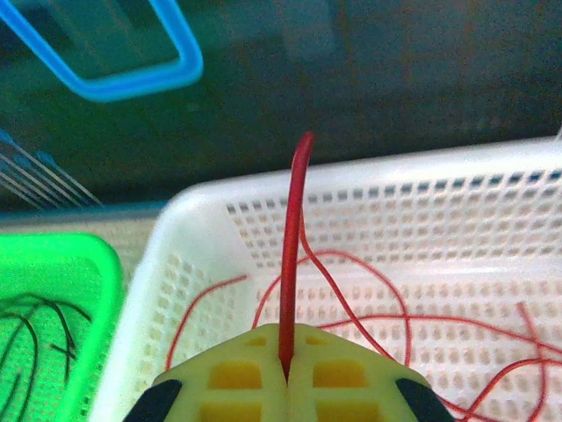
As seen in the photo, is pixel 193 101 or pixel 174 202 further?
pixel 193 101

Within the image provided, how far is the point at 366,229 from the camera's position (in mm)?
259

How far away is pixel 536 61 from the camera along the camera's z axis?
22.5cm

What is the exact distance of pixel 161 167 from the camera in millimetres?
374

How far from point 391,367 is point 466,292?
0.736ft

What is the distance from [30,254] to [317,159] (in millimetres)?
275

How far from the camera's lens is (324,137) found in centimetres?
30.9

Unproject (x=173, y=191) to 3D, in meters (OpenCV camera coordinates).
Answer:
(-0.131, -0.028, 0.412)

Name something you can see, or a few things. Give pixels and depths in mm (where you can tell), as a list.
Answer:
- white basket (188, 214): 255 mm
- red cable (293, 255)

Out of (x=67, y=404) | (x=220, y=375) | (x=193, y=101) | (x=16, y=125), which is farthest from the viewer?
(x=16, y=125)

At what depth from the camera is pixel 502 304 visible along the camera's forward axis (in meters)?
0.24

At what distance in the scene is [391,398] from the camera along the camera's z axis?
2.25 inches

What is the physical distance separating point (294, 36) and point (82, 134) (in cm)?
23.9

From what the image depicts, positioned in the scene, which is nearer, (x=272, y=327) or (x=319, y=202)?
(x=272, y=327)

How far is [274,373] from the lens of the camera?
0.07m

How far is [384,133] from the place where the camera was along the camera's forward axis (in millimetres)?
296

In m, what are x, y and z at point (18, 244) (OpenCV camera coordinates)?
(-0.234, 0.027, 0.302)

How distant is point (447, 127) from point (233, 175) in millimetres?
212
